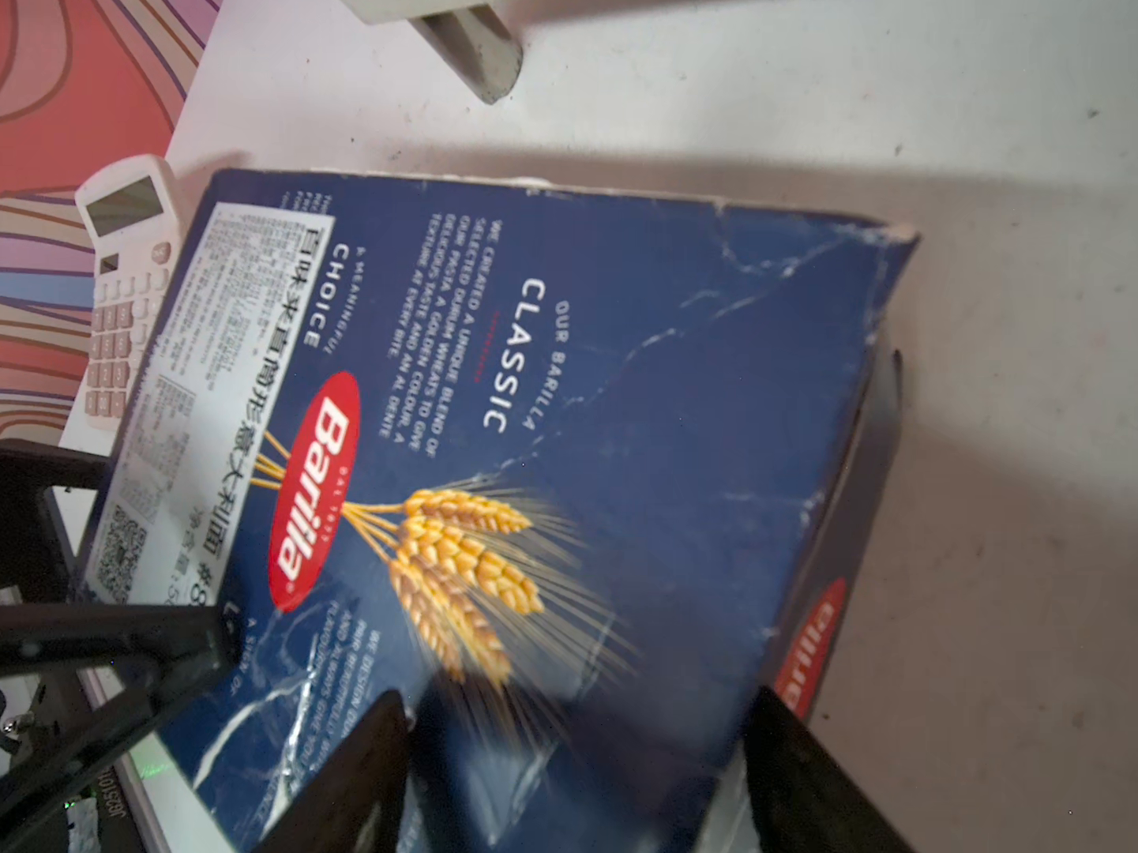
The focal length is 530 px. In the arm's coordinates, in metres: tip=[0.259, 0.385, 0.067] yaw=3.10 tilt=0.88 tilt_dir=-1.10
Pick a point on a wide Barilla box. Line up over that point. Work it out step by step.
Wide Barilla box: at (494, 438)
Spot straight below the gripper: (575, 719)
Gap right in the image ~ -0.012 m
Gap up in the image ~ 0.047 m
Image right, in the arm's axes = (cos(yaw), sin(yaw)) = (cos(3.10), sin(3.10)) = (-0.999, 0.042)
Image up, in the arm's axes = (-sin(yaw), cos(yaw)) = (-0.042, -0.999)
Move = gap right * image right + gap up * image up = -0.012 * (-0.999, 0.042) + 0.047 * (-0.042, -0.999) = (0.010, -0.047) m
Goal = tip + move = (0.259, 0.385) + (0.010, -0.047) = (0.269, 0.338) m
Distance to move = sqrt(0.010**2 + (-0.047)**2) = 0.048 m
Lined up already (within 0.02 m)? 0.048 >= 0.02, so no
